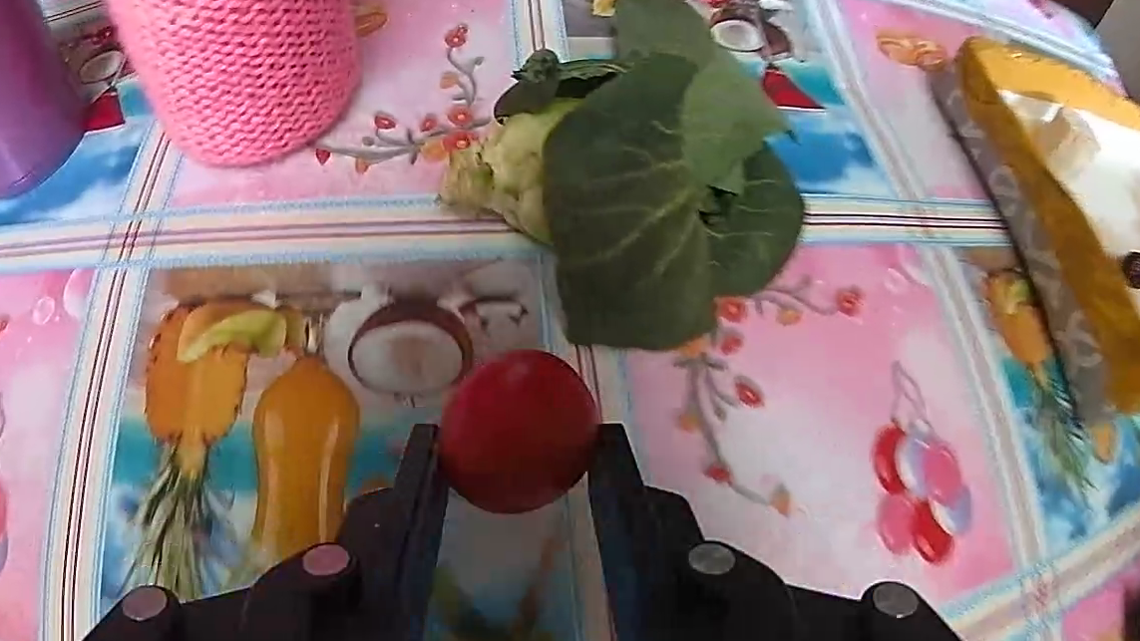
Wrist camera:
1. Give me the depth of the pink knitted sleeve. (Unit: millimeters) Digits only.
139
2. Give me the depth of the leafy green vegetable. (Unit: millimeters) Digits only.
148
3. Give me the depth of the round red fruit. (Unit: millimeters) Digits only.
104
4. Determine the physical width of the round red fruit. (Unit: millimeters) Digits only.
32
